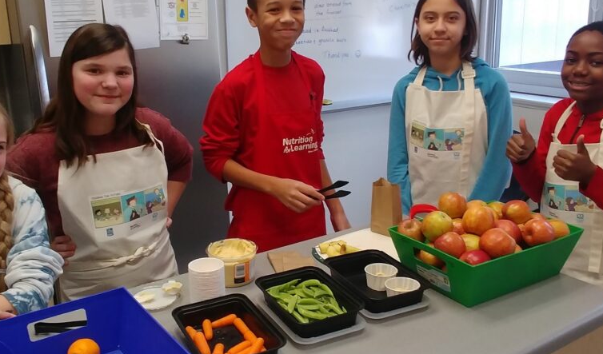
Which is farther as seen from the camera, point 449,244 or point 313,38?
point 313,38

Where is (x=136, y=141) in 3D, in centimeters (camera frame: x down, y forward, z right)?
(-10, 164, -47)

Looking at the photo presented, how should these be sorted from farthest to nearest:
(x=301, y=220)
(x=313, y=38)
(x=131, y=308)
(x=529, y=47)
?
1. (x=529, y=47)
2. (x=313, y=38)
3. (x=301, y=220)
4. (x=131, y=308)

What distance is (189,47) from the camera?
2281 mm

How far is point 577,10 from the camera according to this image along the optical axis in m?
3.64

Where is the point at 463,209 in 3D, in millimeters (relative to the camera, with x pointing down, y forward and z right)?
(76, 1363, 371)

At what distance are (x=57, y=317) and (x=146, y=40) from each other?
141 cm

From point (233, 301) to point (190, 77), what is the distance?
137 centimetres

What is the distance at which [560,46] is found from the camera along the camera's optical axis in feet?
12.5

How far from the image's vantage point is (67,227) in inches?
60.4

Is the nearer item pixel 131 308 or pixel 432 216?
pixel 131 308

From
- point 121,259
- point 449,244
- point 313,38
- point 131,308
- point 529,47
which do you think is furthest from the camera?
point 529,47

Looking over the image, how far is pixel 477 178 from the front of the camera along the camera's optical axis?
6.14ft

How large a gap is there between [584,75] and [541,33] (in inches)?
98.0

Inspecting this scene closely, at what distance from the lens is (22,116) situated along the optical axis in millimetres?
2324

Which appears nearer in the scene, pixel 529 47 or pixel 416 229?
pixel 416 229

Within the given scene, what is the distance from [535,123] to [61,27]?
270 cm

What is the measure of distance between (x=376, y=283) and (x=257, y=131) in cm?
76

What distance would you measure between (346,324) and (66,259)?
84 centimetres

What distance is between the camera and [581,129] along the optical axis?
5.57 ft

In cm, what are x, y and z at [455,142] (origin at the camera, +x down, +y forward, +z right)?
(-11, 188, 49)

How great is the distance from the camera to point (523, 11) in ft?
12.9

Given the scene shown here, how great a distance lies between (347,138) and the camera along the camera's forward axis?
3.46 metres
